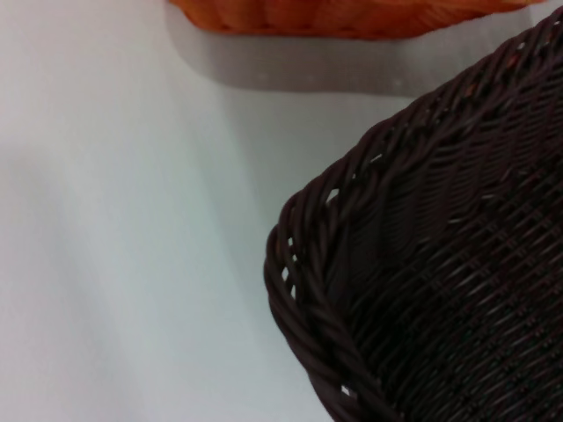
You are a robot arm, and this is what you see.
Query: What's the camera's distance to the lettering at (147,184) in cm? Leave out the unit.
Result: lettering not found
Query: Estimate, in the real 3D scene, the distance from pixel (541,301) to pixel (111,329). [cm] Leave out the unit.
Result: 20.3
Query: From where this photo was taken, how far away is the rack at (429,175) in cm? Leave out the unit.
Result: not in the image
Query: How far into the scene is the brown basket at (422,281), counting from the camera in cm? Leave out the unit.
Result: 25.4
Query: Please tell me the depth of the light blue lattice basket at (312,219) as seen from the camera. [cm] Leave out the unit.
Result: light blue lattice basket not found
